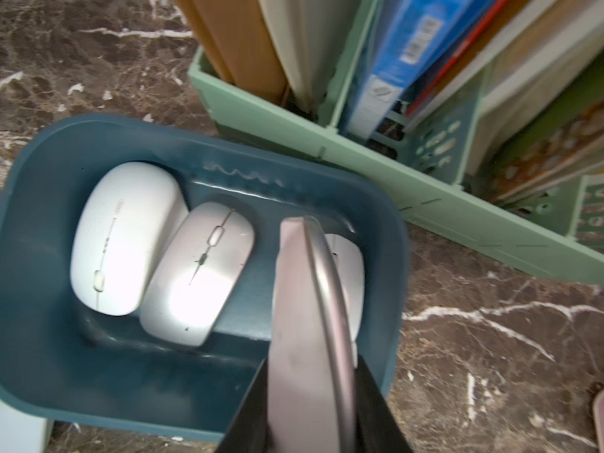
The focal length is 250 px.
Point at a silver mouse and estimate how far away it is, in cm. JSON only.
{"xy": [199, 275], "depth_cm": 19.1}
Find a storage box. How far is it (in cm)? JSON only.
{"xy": [26, 275], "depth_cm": 15.3}
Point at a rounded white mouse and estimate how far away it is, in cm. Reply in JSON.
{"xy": [121, 239], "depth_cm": 18.1}
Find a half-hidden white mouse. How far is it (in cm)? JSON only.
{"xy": [354, 275], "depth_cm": 20.2}
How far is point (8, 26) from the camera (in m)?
0.211
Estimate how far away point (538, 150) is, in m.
0.161
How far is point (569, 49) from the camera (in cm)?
11.3
